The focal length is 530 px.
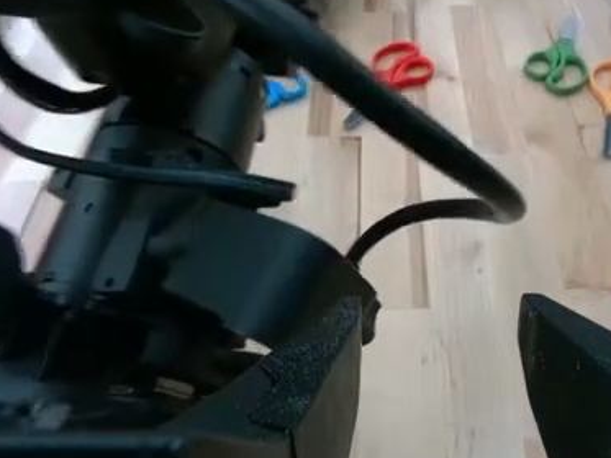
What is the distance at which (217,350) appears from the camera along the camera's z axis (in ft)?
0.571

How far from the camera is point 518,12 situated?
0.509m

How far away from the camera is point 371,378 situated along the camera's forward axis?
0.296m

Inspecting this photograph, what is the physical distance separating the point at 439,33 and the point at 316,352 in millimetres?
485

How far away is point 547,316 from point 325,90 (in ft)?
1.295

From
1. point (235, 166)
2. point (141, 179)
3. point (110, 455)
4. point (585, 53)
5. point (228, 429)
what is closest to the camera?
point (110, 455)

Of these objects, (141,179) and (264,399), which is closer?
(264,399)

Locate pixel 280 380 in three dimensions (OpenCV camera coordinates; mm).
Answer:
(-3, 20, 71)

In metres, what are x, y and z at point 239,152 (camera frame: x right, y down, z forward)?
(-0.023, -0.028, 0.200)

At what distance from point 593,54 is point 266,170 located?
0.325 m

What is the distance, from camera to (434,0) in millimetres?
533

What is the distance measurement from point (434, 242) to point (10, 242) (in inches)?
10.29

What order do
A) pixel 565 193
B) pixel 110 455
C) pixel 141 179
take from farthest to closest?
pixel 565 193
pixel 141 179
pixel 110 455

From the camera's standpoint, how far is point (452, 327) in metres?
0.308

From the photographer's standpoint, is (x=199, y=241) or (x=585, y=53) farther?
(x=585, y=53)

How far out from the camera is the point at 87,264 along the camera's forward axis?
0.526 ft

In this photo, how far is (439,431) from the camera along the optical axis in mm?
272

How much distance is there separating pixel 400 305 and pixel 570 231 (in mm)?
132

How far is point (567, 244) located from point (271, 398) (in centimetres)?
32.3

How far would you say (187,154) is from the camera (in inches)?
7.21

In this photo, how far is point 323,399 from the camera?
0.234 feet

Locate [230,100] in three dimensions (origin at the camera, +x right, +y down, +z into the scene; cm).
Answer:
(-2.6, -4.7, 19.9)
